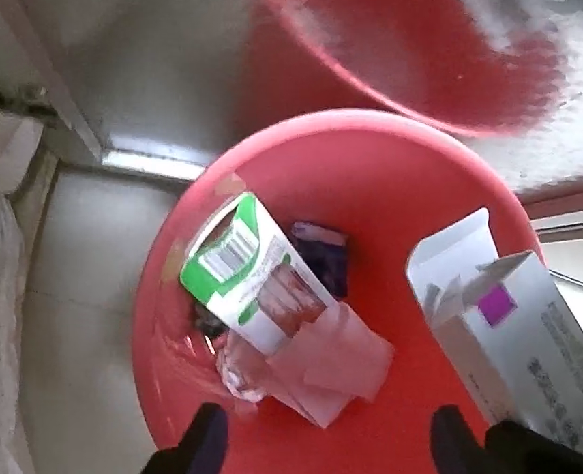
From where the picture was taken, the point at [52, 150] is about twenty-nine centimetres away.
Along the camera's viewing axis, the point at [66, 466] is twenty-six centimetres out.
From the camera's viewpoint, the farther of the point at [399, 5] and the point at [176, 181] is the point at [176, 181].
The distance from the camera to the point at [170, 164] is thirty-two centimetres.
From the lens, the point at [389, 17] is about sixteen centimetres away.
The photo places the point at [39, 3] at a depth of sixteen centimetres.
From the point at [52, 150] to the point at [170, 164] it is ten centimetres.
